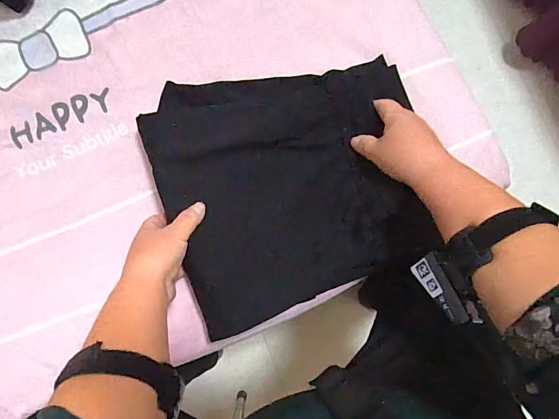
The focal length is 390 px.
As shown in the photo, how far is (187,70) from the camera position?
510 mm

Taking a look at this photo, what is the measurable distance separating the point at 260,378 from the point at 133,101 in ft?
2.172

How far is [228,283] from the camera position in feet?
1.484

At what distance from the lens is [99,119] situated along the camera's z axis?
49.8 centimetres

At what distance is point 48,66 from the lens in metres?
0.520

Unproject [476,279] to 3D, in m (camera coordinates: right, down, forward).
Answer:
(0.155, 0.055, 0.303)

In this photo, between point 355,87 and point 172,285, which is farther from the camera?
point 355,87

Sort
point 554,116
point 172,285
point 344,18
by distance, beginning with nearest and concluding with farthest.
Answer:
point 172,285
point 344,18
point 554,116

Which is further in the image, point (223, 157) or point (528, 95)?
point (528, 95)

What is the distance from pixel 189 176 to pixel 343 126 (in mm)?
188

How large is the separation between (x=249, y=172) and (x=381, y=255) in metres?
0.179

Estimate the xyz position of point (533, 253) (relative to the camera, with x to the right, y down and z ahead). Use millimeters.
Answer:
(180, 31, 274)

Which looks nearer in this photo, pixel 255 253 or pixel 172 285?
pixel 172 285

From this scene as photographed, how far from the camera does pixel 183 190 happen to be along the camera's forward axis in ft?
1.484

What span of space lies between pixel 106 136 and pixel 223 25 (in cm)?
21.2

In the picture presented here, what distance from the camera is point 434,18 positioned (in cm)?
96.9

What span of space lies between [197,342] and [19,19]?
1.599 feet

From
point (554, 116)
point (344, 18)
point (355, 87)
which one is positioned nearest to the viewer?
point (355, 87)

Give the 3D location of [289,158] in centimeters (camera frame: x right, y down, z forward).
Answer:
(1.2, -6.1, 45.9)

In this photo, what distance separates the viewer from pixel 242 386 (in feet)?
2.866

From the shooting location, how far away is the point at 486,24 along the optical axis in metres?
0.917

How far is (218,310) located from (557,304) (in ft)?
1.055

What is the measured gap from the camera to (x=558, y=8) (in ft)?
2.652
